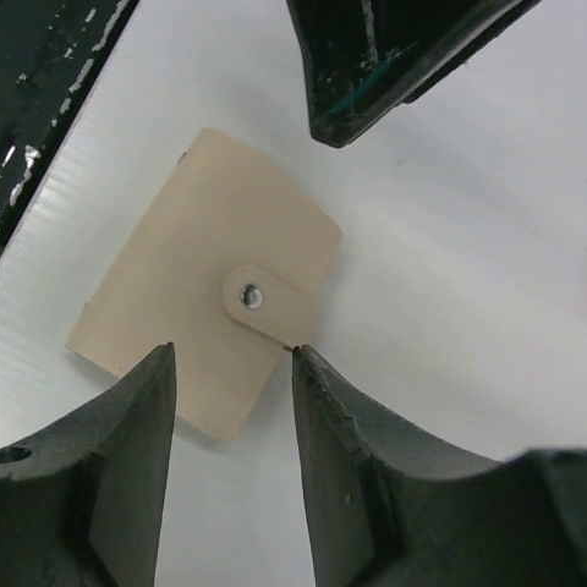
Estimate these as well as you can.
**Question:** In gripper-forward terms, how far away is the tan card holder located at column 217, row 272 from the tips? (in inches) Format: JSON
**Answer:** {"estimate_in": 2.2}

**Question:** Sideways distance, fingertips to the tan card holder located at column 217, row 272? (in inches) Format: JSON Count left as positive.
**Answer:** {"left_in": 0.3}

